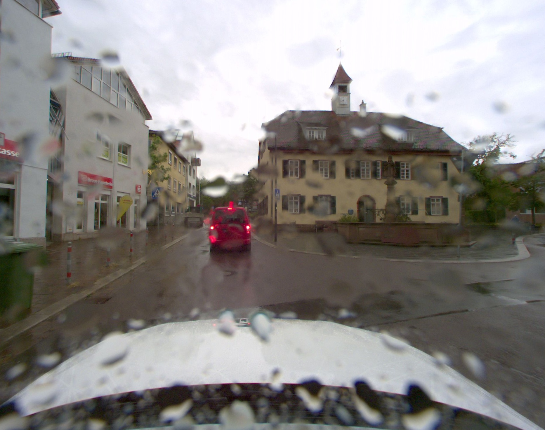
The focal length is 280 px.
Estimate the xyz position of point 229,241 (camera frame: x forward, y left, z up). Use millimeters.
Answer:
(11014, 1712, -1027)

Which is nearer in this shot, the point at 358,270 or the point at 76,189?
the point at 358,270

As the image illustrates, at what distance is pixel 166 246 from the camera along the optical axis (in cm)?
1297

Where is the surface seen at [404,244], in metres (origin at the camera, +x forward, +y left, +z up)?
(13.05, -5.66, -1.26)

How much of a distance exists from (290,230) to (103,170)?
49.0 ft

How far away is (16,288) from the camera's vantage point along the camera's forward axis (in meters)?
3.91

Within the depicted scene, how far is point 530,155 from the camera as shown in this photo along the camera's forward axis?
122 ft

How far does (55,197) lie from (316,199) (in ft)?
61.8

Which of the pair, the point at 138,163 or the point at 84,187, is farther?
the point at 138,163

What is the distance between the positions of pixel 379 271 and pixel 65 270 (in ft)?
24.6

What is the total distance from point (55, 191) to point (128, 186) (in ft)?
19.2

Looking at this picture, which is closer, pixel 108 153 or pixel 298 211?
pixel 108 153

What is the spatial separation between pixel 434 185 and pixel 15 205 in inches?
1139

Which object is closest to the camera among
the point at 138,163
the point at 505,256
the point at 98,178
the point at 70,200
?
the point at 505,256

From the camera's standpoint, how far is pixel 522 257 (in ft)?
34.9

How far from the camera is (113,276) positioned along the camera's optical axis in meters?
7.38

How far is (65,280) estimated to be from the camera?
5.58 m

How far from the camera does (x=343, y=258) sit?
9.76 meters

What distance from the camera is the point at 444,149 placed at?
26.0 metres

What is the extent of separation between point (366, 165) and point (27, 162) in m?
23.9

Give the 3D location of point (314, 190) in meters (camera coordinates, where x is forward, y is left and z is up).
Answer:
(25.10, -3.54, 2.10)

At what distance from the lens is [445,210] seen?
26.4m

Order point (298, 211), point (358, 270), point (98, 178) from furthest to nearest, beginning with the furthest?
point (298, 211)
point (98, 178)
point (358, 270)
